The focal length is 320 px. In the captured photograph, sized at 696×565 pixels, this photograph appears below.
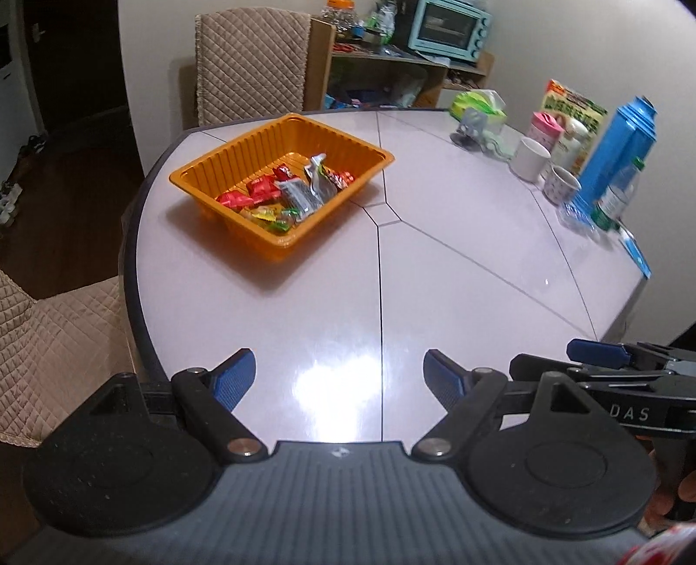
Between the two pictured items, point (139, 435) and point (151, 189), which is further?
point (151, 189)

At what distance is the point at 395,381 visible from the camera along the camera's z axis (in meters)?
0.33

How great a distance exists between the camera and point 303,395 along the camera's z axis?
311 millimetres

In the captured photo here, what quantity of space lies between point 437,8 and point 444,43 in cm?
19.5

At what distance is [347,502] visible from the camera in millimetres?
46

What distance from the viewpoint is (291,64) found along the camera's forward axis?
1065 mm

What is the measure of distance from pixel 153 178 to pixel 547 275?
27.78 inches

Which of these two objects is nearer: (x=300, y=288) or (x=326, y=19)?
(x=300, y=288)

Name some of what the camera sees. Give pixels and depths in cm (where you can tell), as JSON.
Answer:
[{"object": "white mug", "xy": [530, 158], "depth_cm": 62.8}, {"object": "orange plastic tray", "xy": [209, 167], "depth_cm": 42.8}, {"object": "green-capped bottle", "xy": [615, 200], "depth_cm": 50.2}, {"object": "pale round table", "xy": [435, 270], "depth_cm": 44.3}, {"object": "tissue pack", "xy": [478, 104]}, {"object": "blue jug", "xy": [617, 152]}]

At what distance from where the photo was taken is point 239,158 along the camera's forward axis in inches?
18.52

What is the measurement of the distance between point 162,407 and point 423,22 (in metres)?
1.55

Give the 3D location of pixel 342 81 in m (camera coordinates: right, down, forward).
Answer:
(0.009, -0.975, 1.422)

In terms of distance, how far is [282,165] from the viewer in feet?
1.64

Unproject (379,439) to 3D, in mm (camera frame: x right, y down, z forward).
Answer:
(39, 163, 292)

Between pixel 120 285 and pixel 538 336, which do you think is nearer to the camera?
pixel 120 285

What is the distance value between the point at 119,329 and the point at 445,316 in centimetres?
69.3

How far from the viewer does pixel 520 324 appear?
1.331 feet

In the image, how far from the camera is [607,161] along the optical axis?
527mm
